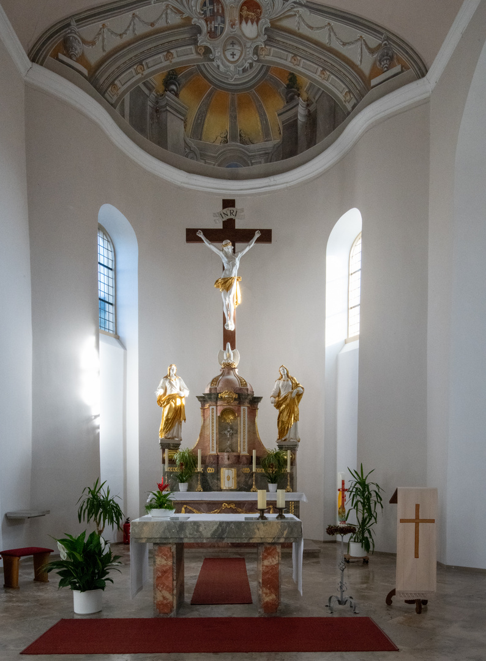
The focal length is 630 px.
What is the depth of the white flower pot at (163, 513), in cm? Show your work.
Opposite edges: (148, 512), (174, 513)
True span ≈ 26.8 cm
Span in pixels = √((174 − 148)² + (513 − 512)²) = 26 px
Distance from the camera = focal length × true span ÷ span in pixels = 630 × 26.8 ÷ 26 = 649.4 cm
